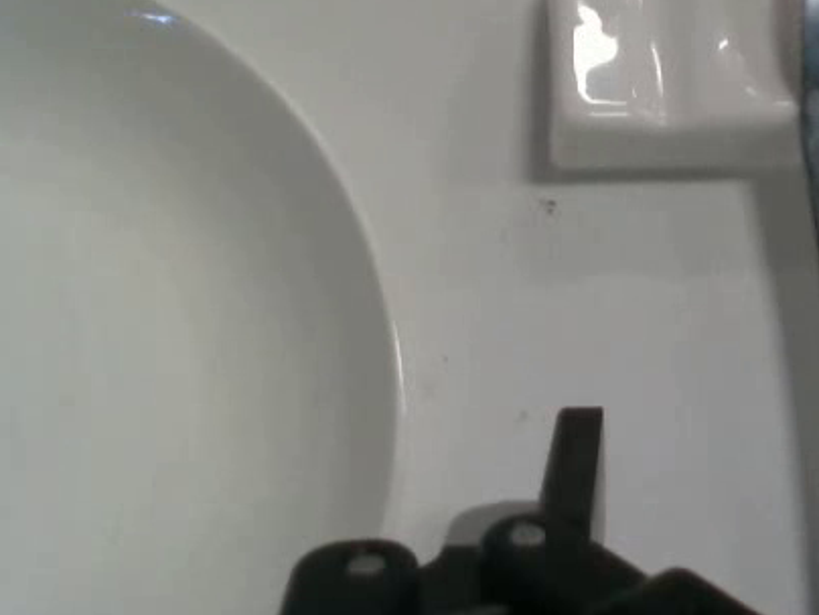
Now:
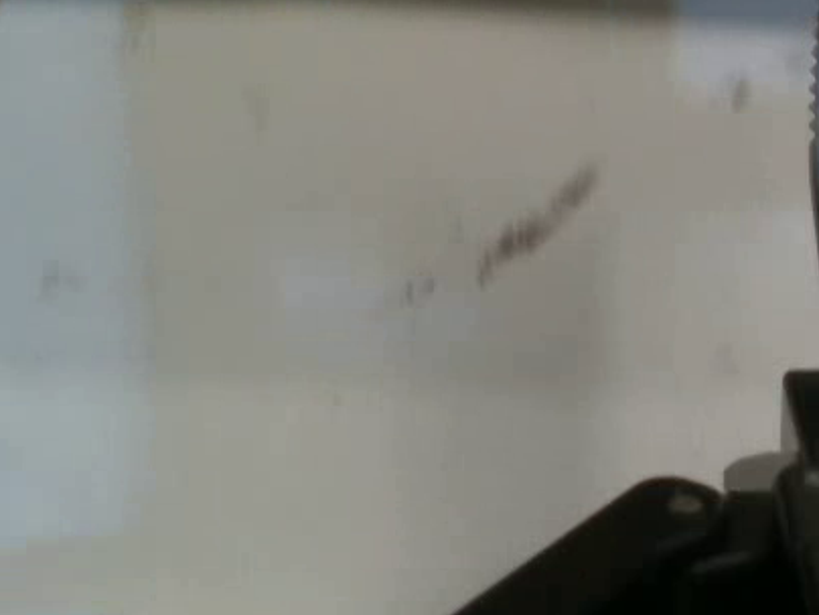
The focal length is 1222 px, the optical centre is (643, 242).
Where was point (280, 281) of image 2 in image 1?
out of view
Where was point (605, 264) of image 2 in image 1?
out of view
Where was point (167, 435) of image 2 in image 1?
out of view
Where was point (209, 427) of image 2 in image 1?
out of view
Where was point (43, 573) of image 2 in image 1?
out of view
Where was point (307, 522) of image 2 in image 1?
out of view
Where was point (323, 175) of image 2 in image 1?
out of view
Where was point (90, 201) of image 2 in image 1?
out of view
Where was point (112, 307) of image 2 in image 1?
out of view
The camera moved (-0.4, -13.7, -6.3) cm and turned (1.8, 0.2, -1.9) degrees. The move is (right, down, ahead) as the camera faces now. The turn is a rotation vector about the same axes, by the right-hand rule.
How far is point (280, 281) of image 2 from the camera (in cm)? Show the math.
Match in image 1: out of view, so can't triangulate
Estimated depth ≈ 34.7 cm
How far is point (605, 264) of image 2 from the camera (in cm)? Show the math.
Match in image 1: out of view, so can't triangulate
Estimated depth ≈ 35.6 cm
